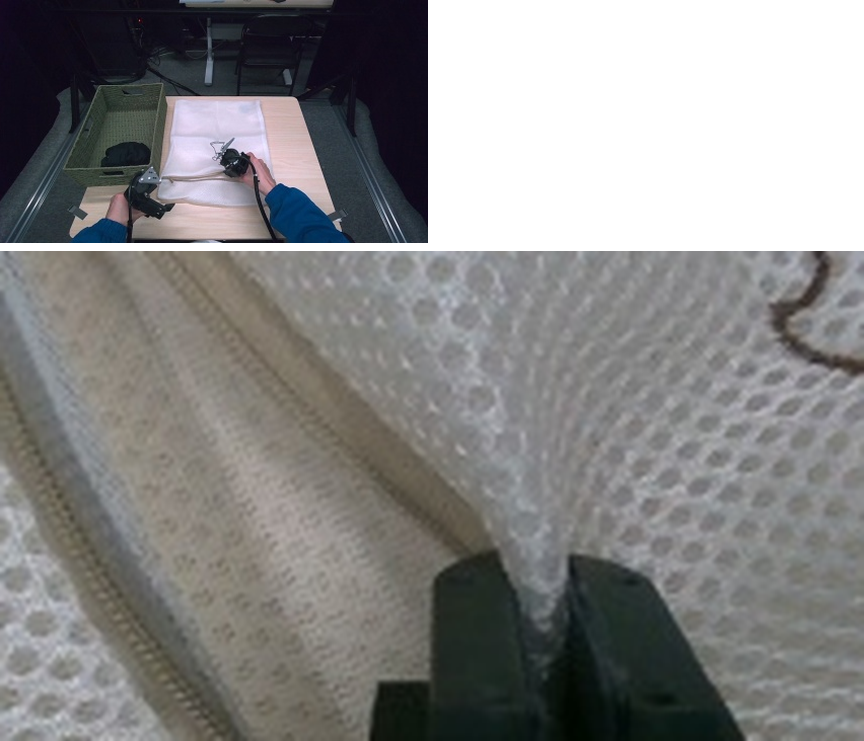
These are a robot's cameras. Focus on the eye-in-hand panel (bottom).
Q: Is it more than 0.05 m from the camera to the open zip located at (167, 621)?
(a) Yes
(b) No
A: a
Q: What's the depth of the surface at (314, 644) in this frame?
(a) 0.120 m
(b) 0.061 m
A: a
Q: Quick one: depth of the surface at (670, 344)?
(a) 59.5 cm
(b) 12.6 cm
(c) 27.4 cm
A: b
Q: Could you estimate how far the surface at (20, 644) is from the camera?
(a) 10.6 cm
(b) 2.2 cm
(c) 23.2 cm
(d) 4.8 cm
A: a
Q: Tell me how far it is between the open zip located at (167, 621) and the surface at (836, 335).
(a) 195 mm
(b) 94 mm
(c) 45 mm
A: b
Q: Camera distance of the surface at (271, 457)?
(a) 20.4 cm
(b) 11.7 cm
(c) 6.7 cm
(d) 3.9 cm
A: b
